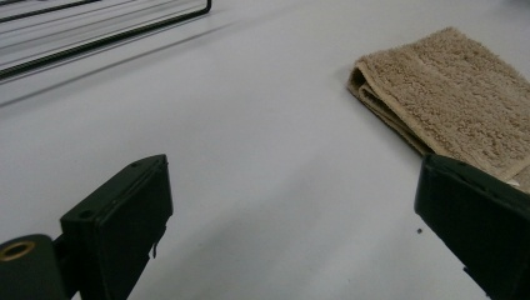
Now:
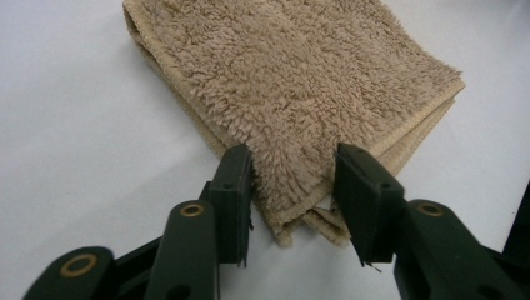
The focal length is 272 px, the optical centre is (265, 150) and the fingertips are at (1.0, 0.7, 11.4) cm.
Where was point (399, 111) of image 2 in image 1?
out of view
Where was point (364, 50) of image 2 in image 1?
[503, 94]
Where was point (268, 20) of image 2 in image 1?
[433, 76]
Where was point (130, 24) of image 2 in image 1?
[351, 78]
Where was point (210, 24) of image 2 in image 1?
[404, 79]
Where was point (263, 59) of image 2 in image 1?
[443, 99]
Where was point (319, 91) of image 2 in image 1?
[483, 118]
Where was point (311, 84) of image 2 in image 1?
[476, 114]
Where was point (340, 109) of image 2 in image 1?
[501, 129]
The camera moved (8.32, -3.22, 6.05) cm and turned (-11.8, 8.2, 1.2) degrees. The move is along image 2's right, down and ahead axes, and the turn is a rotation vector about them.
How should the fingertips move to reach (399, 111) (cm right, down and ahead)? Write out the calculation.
In image 1: out of view, so can't triangulate
Depth by eye ≈ 11.5 cm
Right of the camera = (x − centre x) × depth / focal length = (399 − 265) × 11.5 / 272 = 5.7 cm
Down from the camera = (y − centre y) × depth / focal length = (111 − 150) × 11.5 / 272 = -1.6 cm
From the fingertips = (right, down, depth) − fingertips = (5.7, -1.6, 11.5) − (1.0, 0.7, 11.4) = (4.7, -2.3, 0.1) cm
Between the fingers? no
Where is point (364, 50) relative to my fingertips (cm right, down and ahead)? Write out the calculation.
In image 1: (503, 94)
Lens distortion: small
Corrected for the turn = (503, 94) rotated by (11.8, -8.2, -1.2) degrees = (452, 37)
Parallax in x = 452 − 364 = 88 px
Pixels from centre = 452 − 265 = 187 px
Depth = (focal length × move right − pixels from centre × move ahead) / parallax = (272 × 8.32 − 187 × 6.05) / 88 = (2263.04 − 1131.35) / 88 = 1131.69 / 88 = 12.9 cm
Right of the camera = (x − centre x) × depth / focal length = (364 − 265) × 12.9 / 272 = 4.7 cm
Down from the camera = (y − centre y) × depth / focal length = (50 − 150) × 12.9 / 272 = -4.7 cm
From the fingertips = (right, down, depth) − fingertips = (4.7, -4.7, 12.9) − (1.0, 0.7, 11.4) = (3.7, -5.4, 1.5) cm
Between the fingers? no
